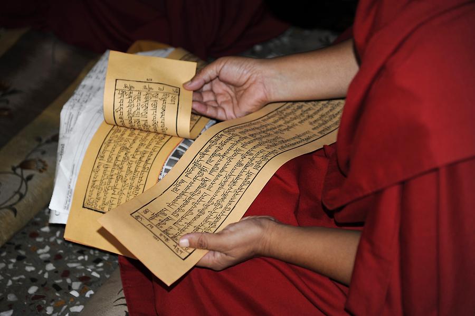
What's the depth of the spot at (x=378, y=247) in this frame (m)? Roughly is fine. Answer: around 0.76 m
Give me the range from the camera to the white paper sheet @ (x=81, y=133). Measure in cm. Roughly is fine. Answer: around 99 cm
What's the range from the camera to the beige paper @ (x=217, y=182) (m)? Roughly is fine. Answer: around 0.90 m
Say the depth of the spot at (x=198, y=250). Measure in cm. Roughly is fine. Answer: around 84 cm
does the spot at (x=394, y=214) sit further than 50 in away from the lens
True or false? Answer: false
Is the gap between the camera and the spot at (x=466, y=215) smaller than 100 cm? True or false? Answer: true
